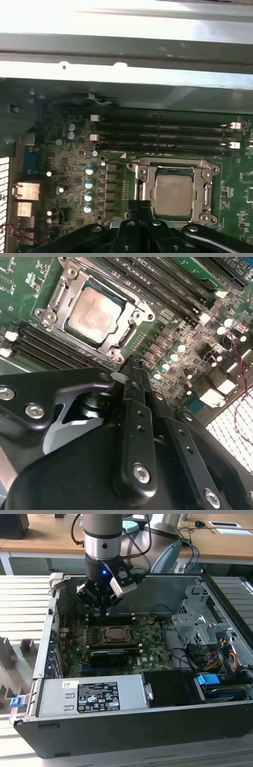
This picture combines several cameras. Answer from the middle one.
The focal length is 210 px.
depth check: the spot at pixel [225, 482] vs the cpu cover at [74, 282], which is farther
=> cpu cover at [74, 282]
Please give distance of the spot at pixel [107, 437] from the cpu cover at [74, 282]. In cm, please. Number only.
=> 15.5
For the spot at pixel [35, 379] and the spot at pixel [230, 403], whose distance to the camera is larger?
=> spot at pixel [230, 403]
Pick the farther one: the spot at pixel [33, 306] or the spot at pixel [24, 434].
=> spot at pixel [33, 306]
